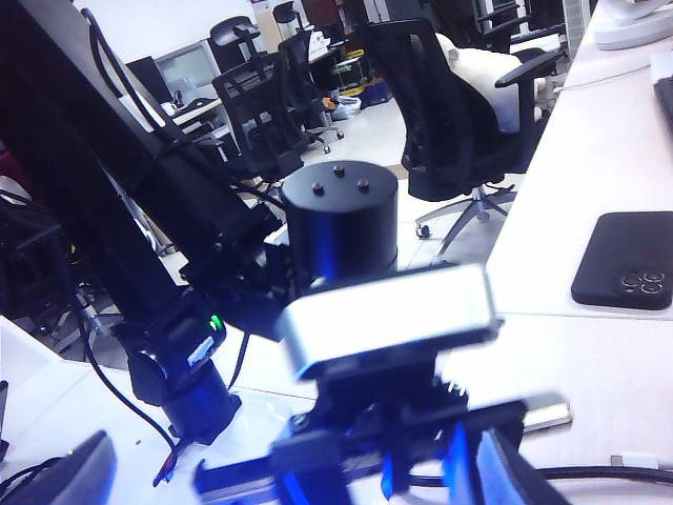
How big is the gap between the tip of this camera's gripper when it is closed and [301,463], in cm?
11.2

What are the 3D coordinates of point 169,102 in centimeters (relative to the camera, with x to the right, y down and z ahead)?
(-129.4, -111.1, 359.8)

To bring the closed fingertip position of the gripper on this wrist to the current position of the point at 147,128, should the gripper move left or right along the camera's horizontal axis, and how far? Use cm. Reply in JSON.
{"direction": "left", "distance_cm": 12.0}

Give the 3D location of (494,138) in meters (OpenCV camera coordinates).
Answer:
(0.563, -0.417, 1.775)

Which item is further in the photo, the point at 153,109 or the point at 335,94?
the point at 335,94

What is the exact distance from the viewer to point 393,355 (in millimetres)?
154

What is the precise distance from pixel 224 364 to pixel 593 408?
40.3 cm

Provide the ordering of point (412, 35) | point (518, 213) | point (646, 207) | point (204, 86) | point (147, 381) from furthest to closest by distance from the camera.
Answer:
point (204, 86) → point (412, 35) → point (518, 213) → point (646, 207) → point (147, 381)

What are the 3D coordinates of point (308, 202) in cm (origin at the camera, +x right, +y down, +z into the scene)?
(-1.6, -2.3, 22.9)

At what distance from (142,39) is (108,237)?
3566mm

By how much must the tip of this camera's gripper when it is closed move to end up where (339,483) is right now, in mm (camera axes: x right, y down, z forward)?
(7, 57, 99)

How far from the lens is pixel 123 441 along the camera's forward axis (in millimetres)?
510

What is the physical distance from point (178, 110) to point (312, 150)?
3.529 ft

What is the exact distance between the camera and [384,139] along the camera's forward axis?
374.3 centimetres

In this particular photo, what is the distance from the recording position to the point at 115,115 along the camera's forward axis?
0.306 meters

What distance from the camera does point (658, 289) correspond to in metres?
0.437

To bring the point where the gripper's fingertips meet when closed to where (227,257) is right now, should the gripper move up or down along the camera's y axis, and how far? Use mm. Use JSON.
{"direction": "up", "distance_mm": 33}

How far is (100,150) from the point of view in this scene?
1.059 ft

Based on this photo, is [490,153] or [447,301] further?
[490,153]

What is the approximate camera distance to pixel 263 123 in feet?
9.514

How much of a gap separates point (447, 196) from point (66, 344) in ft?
6.739

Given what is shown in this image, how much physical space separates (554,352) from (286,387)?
0.873ft

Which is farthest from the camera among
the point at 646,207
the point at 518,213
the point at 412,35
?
the point at 412,35

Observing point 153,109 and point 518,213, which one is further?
point 518,213

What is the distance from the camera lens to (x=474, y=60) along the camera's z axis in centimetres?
172.9

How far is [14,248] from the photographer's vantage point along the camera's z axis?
192.1 cm

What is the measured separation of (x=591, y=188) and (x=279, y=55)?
109.76 inches
